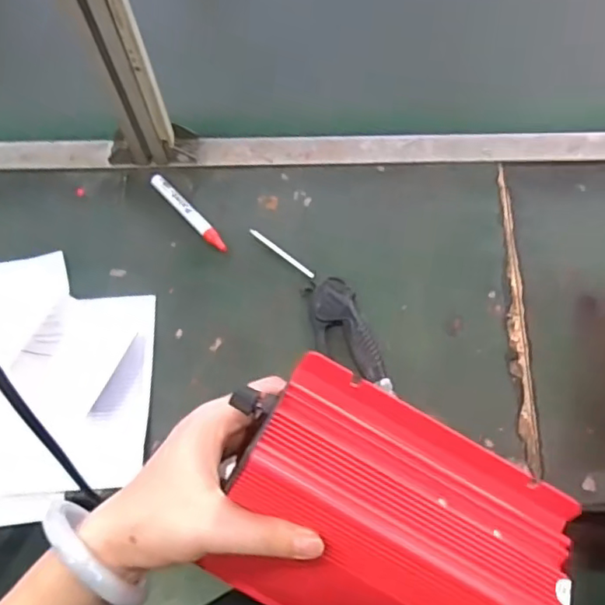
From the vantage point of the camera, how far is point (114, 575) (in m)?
0.32

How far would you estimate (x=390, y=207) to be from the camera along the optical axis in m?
0.70

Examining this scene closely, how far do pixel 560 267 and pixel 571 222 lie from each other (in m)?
0.06

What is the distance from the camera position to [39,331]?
636 mm

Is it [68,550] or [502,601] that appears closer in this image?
[502,601]

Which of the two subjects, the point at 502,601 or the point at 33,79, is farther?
the point at 33,79

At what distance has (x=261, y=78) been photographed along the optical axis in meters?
1.00

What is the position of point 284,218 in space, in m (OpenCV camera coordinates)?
(-0.021, -0.099, 0.698)

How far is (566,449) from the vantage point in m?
0.60

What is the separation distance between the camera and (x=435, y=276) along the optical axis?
667 mm

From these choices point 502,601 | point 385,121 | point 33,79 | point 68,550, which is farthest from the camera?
point 33,79

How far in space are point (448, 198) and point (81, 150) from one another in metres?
0.46

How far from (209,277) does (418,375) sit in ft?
0.85

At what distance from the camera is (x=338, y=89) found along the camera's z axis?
1074mm

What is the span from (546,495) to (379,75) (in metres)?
0.94

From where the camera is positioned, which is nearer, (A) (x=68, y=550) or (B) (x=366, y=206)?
(A) (x=68, y=550)

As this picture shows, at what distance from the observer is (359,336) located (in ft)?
2.07

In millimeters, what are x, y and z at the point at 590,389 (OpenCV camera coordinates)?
(298, 90, 614)

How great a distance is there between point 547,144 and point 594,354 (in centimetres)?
25.8

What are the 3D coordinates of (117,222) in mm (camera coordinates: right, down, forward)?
(-226, -99, 727)

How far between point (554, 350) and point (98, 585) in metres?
0.51

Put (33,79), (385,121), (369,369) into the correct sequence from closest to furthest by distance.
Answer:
(369,369)
(385,121)
(33,79)

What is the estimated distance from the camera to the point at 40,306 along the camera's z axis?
26.27 inches
